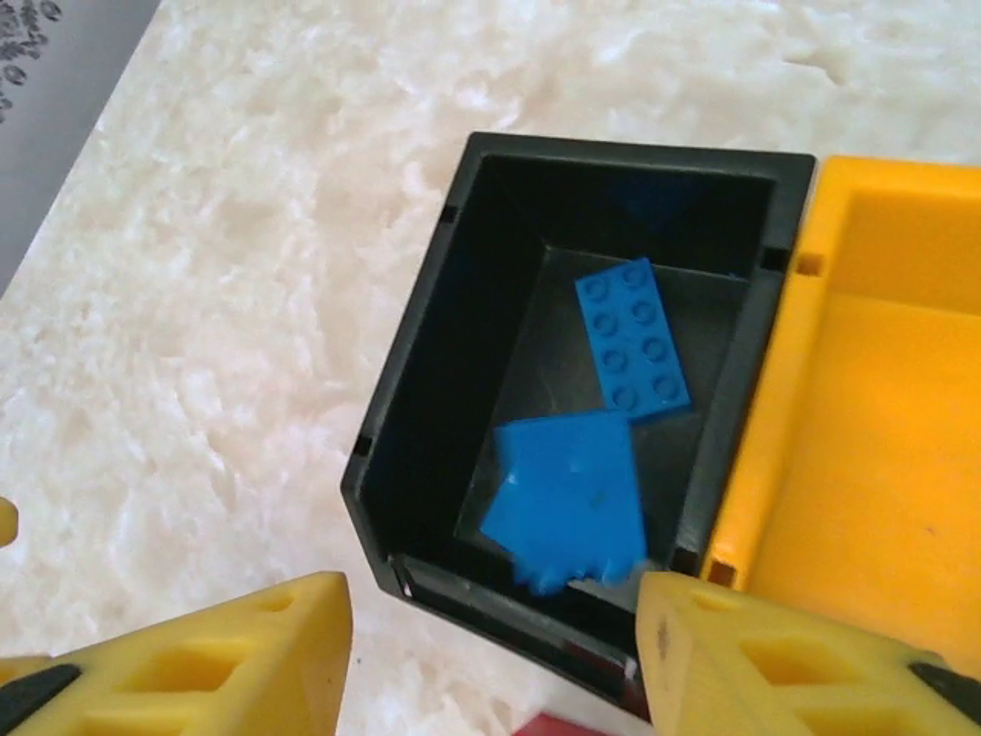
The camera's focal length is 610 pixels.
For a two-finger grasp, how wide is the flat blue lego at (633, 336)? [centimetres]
Around 3.2 cm across.
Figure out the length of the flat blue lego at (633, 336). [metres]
Probably 0.063 m.
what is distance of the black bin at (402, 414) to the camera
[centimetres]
The depth is 21.8 cm.
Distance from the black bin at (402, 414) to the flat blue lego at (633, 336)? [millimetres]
Close to 96 mm.
